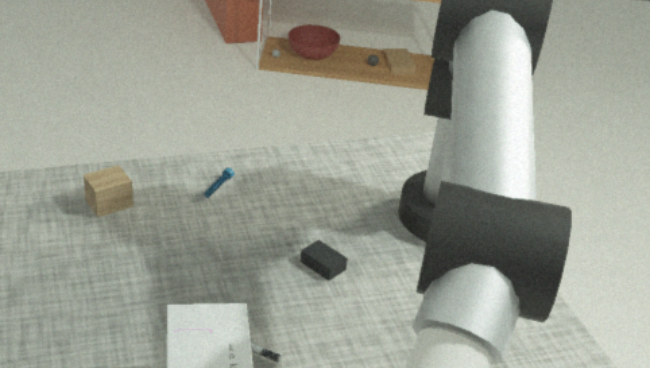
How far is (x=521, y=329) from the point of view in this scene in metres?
0.803

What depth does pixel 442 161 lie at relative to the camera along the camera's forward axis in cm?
86.2

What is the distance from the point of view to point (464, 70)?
2.218 ft

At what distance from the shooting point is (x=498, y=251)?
552 millimetres

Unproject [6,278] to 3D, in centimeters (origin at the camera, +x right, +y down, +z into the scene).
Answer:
(-30.1, 8.9, 78.7)

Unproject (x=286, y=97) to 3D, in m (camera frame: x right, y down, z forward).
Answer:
(-0.124, -0.277, 2.776)

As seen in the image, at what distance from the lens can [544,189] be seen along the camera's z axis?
2477 mm

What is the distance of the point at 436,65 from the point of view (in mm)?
804

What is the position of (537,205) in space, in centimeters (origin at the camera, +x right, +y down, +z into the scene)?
(13.7, 1.4, 57.1)

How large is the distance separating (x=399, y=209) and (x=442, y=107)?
0.143 metres

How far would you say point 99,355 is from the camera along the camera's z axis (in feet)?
2.365

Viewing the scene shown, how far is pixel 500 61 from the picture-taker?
2.188 feet

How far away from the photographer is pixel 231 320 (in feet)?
2.208
